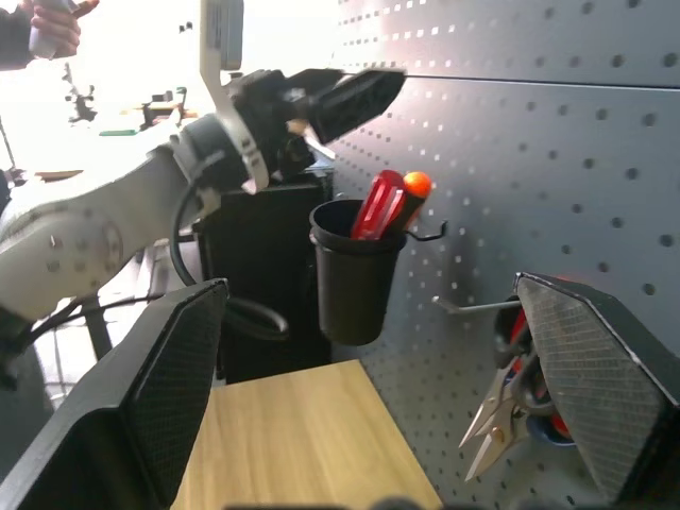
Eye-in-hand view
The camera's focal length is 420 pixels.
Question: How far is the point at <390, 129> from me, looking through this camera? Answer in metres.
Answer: 0.468 metres

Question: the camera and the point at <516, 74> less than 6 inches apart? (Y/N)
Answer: N

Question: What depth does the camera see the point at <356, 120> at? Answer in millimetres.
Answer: 280 millimetres

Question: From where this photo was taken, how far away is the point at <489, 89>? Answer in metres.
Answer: 0.297 metres

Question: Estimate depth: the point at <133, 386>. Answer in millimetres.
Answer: 63 millimetres

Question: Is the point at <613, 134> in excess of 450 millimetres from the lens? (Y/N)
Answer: N

